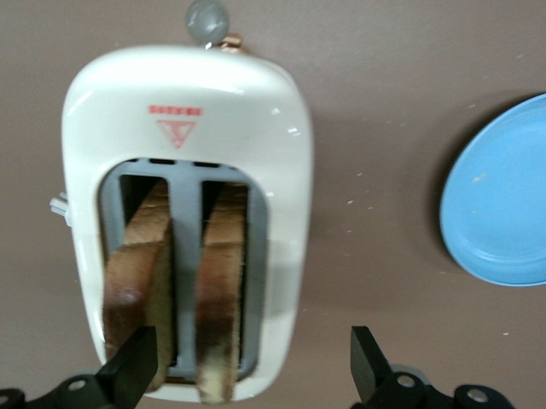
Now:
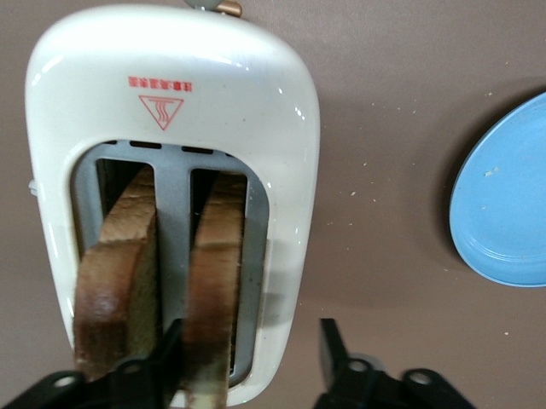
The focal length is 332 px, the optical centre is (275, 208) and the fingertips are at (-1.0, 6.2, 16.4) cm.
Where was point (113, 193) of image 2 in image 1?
[132, 205]
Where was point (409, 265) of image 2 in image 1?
[406, 269]
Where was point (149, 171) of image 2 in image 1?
[164, 184]
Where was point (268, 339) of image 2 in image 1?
[273, 333]
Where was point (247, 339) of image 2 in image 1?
[253, 334]
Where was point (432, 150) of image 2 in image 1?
[422, 159]
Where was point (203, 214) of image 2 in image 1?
[210, 219]
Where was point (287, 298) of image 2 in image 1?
[288, 296]
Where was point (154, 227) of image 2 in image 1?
[170, 233]
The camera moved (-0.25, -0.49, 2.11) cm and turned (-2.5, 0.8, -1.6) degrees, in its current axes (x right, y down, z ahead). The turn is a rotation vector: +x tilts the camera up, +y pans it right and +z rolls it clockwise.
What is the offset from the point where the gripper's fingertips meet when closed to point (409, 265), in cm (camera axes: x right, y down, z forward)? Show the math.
In image 1: (406, 269)
Lens distortion: small, but there's too little parallax to triangulate reliably
Estimated depth ≈ 35.0 cm
Right of the camera = (x − centre x) × depth / focal length = (409 − 275) × 35.0 / 332 = 14.1 cm
Down from the camera = (y − centre y) × depth / focal length = (265 − 208) × 35.0 / 332 = 6.0 cm
Offset = (right, down, depth) − fingertips = (14.1, 6.0, 35.0) − (-1.0, 6.2, 16.4) = (15.1, -0.2, 18.6) cm
Would closing now pinch that exact spot? no
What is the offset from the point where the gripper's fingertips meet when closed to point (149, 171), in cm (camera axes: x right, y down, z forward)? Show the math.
In image 1: (164, 184)
Lens distortion: small
Without the rotation = (164, 184) rotated by (2.5, -0.8, 1.6) degrees = (159, 166)
Disparity in x = 159 − 149 = 10 px
Pixels from centre = 159 − 275 = -116 px
Depth = (focal length × move right − pixels from centre × move ahead) / disparity = (332 × (-0.25) − (-116) × 2.11) / 10 = (-83 − (-244.76)) / 10 = 161.76 / 10 = 16.2 cm
Right of the camera = (x − centre x) × depth / focal length = (149 − 275) × 16.2 / 332 = -6.1 cm
Down from the camera = (y − centre y) × depth / focal length = (171 − 208) × 16.2 / 332 = -1.8 cm
Offset = (right, down, depth) − fingertips = (-6.1, -1.8, 16.2) − (-1.0, 6.2, 16.4) = (-5.1, -8.0, -0.2) cm
Would closing now pinch that exact spot? no
